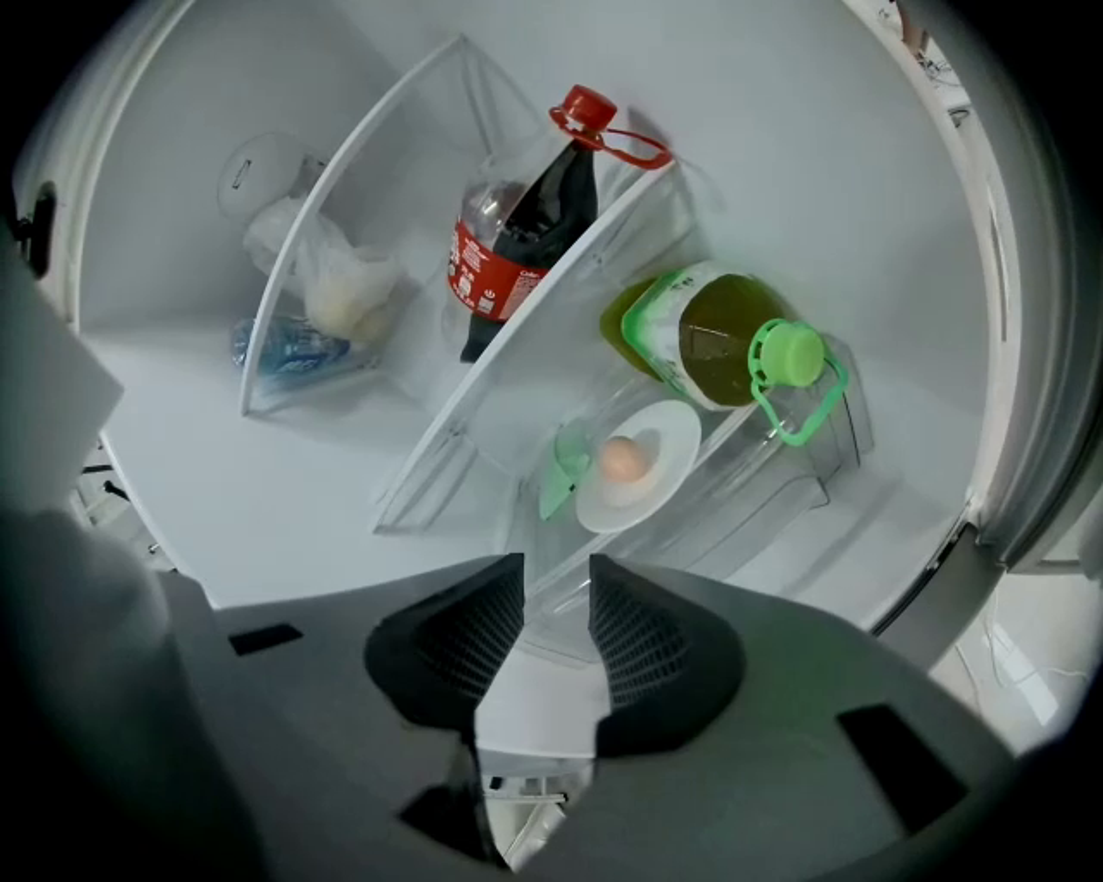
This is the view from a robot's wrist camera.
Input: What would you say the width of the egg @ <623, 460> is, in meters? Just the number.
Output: 0.04
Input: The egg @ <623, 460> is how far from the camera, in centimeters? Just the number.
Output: 23
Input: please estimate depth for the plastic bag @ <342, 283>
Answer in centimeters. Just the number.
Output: 24
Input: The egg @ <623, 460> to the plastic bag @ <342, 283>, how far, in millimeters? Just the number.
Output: 380
